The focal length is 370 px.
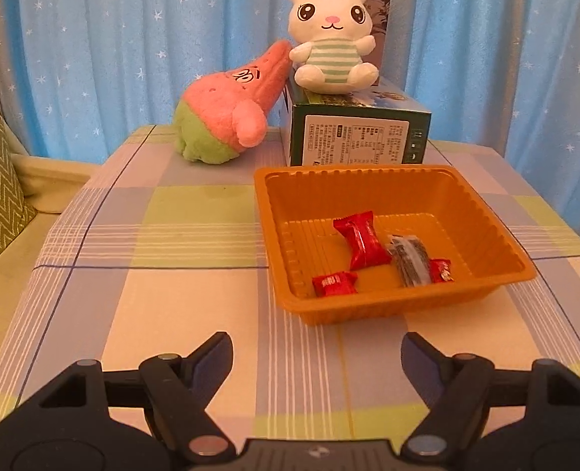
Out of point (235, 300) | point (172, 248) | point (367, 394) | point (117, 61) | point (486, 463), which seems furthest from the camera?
point (117, 61)

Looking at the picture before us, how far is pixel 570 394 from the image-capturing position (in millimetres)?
65

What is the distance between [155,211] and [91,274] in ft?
0.431

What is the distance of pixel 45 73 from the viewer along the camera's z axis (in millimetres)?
948

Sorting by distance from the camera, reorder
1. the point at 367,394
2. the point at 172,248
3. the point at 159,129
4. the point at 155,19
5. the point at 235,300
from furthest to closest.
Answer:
the point at 155,19, the point at 159,129, the point at 172,248, the point at 235,300, the point at 367,394

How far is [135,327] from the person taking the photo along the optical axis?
0.335 metres

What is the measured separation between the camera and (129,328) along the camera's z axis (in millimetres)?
333

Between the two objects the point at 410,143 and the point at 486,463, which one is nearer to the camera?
the point at 486,463

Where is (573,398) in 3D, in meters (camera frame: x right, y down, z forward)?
(0.068, 0.039, 0.064)

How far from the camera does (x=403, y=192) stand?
47.6cm

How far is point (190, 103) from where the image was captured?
552mm

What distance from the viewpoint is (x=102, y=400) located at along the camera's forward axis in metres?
0.072

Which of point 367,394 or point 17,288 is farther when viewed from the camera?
point 17,288

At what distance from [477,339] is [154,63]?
947 mm

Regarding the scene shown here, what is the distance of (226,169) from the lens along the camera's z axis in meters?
0.582

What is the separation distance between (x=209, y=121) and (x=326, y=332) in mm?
364

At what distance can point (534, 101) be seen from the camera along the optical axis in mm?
724

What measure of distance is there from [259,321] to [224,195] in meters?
0.229

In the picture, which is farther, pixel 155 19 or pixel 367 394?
pixel 155 19

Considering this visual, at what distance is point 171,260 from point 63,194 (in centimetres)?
84.0

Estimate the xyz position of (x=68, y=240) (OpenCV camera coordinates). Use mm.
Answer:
(-289, 4, 425)

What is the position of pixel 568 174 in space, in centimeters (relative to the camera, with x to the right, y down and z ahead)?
(70.6, -16.5, 75.2)

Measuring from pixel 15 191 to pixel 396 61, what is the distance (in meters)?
1.137
